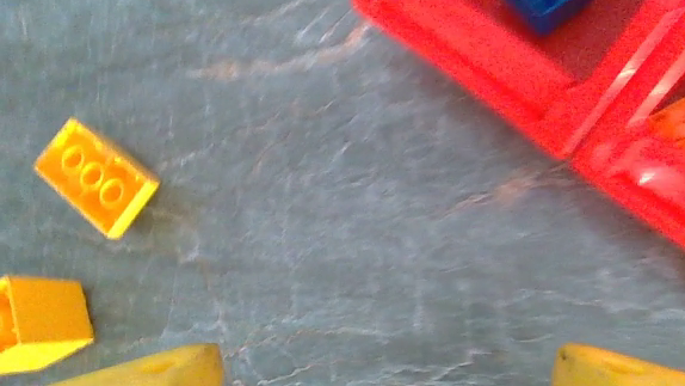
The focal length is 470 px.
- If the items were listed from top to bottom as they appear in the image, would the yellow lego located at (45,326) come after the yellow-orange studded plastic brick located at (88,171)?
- Yes.
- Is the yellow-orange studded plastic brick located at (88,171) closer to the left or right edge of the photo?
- Left.
